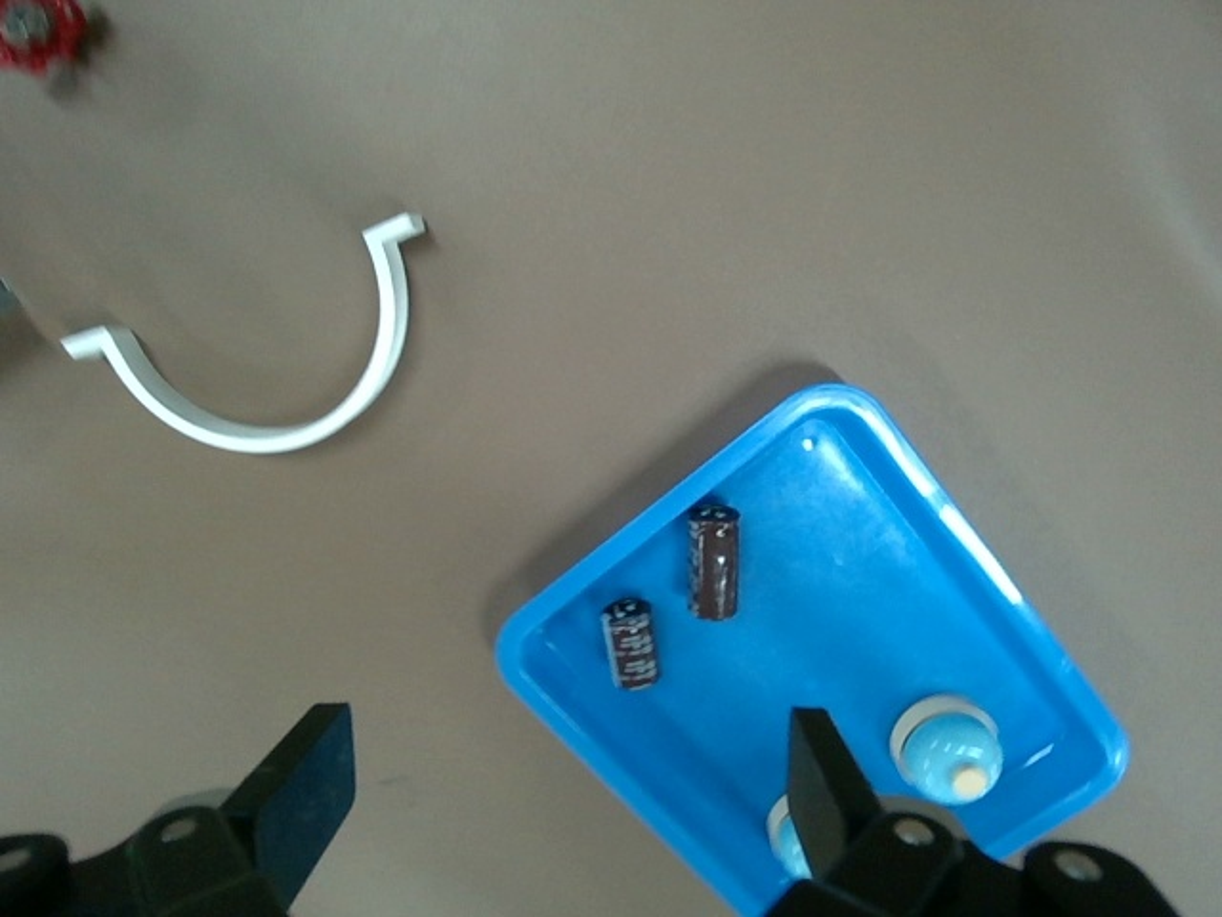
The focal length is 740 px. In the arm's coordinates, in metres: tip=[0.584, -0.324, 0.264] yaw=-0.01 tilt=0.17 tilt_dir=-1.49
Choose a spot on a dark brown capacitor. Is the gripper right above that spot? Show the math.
Dark brown capacitor: at (711, 524)
Going straight down, the gripper lands at: (590, 455)
Offset right in the picture ≈ 0.066 m
Offset up in the picture ≈ -0.033 m
Picture right, in the arm's axes = (cos(yaw), sin(yaw)) = (cos(-0.01), sin(-0.01)) = (1.000, -0.010)
Picture up, in the arm's axes = (-sin(yaw), cos(yaw)) = (0.010, 1.000)
Move = offset right × picture right + offset up × picture up = 0.066 × (1.000, -0.010) + (-0.033) × (0.010, 1.000) = (0.066, -0.034) m
New position = tip + move = (0.584, -0.324) + (0.066, -0.034) = (0.650, -0.358) m
Length of the move = √(0.066² + (-0.034)²) = 0.074 m
Lined up (within 0.02 m)? 0.074 ≥ 0.02, so no
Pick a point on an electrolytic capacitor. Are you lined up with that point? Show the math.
Electrolytic capacitor: at (631, 616)
Going straight down, the gripper lands at: (590, 455)
Offset right in the picture ≈ 0.021 m
Offset up in the picture ≈ -0.090 m
Picture right, in the arm's axes = (cos(yaw), sin(yaw)) = (cos(-0.01), sin(-0.01)) = (1.000, -0.010)
Picture up, in the arm's axes = (-sin(yaw), cos(yaw)) = (0.010, 1.000)
Move = offset right × picture right + offset up × picture up = 0.021 × (1.000, -0.010) + (-0.090) × (0.010, 1.000) = (0.020, -0.090) m
New position = tip + move = (0.584, -0.324) + (0.020, -0.090) = (0.604, -0.414) m
Length of the move = √(0.020² + (-0.090)²) = 0.092 m
Lined up (within 0.02 m)? 0.092 ≥ 0.02, so no
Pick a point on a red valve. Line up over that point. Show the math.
Red valve: at (44, 33)
Going straight down, the gripper lands at: (590, 455)
Offset right in the picture ≈ -0.250 m
Offset up in the picture ≈ 0.217 m
Picture right, in the arm's axes = (cos(yaw), sin(yaw)) = (cos(-0.01), sin(-0.01)) = (1.000, -0.010)
Picture up, in the arm's axes = (-sin(yaw), cos(yaw)) = (0.010, 1.000)
Move = offset right × picture right + offset up × picture up = -0.250 × (1.000, -0.010) + 0.217 × (0.010, 1.000) = (-0.248, 0.220) m
New position = tip + move = (0.584, -0.324) + (-0.248, 0.220) = (0.336, -0.104) m
Length of the move = √((-0.248)² + 0.220²) = 0.332 m
Already lined up (within 0.02 m)? 0.332 ≥ 0.02, so no
